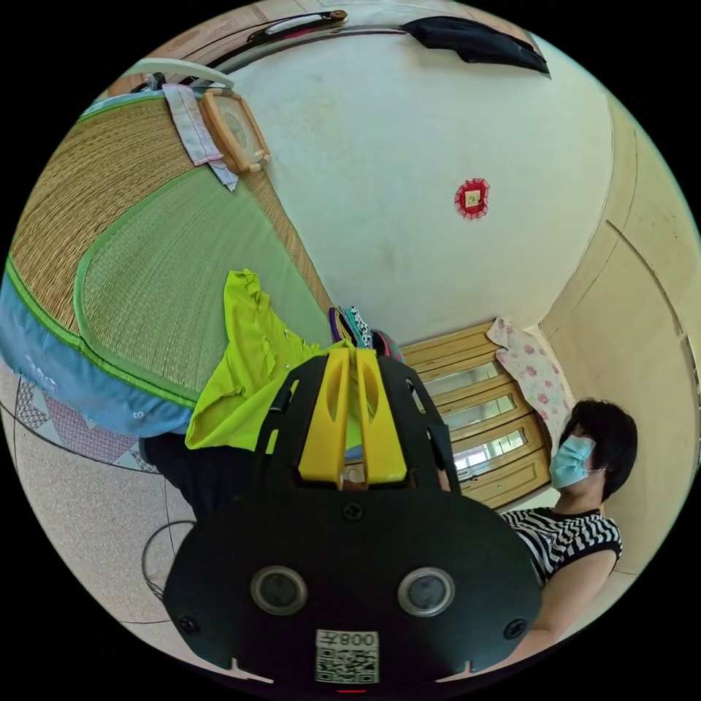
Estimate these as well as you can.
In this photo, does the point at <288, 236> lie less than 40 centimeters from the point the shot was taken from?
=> no
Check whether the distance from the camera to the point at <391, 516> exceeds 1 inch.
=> yes
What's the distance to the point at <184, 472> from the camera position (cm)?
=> 27.7 centimeters
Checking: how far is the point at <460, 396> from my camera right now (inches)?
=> 73.8 inches
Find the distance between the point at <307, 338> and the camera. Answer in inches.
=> 34.1 inches
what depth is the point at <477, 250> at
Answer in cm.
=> 128.4 centimeters
